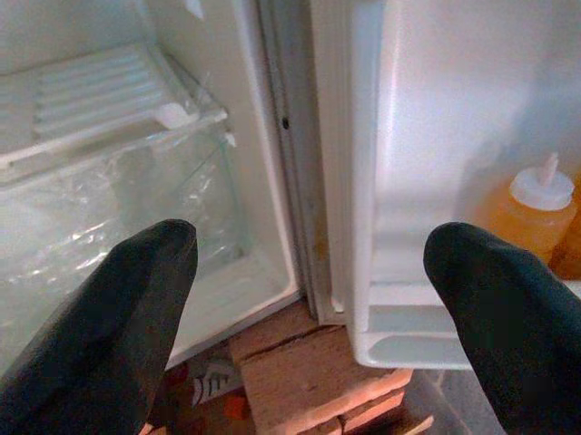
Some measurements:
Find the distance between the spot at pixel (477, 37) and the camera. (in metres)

0.218 m

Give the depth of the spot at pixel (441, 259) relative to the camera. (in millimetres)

95 mm

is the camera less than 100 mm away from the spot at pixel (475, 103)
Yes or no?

no

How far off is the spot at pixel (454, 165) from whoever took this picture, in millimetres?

289 mm

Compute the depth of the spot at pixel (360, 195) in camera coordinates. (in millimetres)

215 mm

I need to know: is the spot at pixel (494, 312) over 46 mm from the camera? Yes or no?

yes

